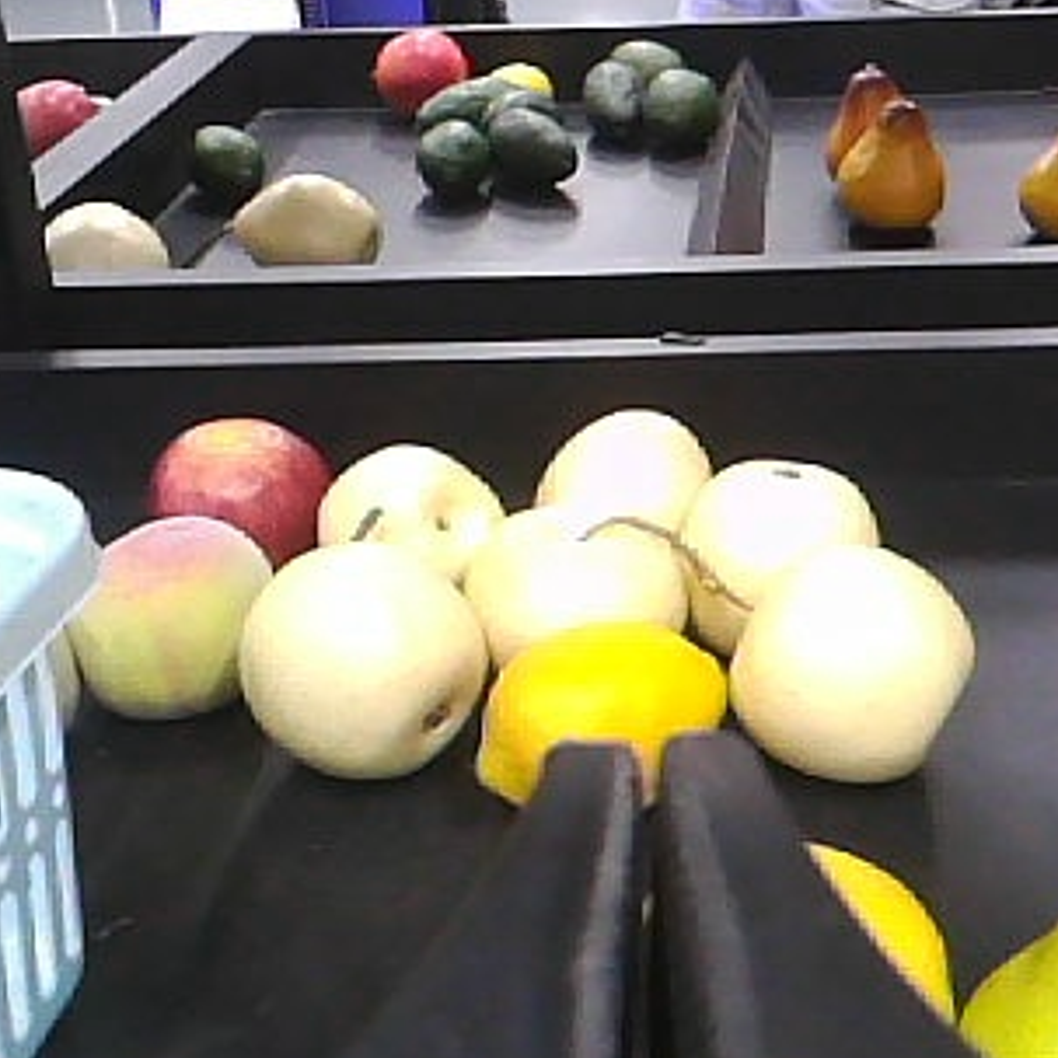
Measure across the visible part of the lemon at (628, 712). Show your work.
True span ≈ 8.1 cm
Edge pixels: (487, 712), (724, 712)
Span in pixels = 724 − 487 = 237 px
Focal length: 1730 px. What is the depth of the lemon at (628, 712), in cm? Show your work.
Depth = focal length × true span / span in pixels = 1730 × 8.1 / 237 = 59.1 cm
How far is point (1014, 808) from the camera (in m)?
0.59
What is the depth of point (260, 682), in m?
0.60
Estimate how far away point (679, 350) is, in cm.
81.9
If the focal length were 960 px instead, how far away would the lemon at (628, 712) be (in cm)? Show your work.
Depth = focal length × true span / span in pixels = 960 × 8.1 / 237 = 32.8 cm
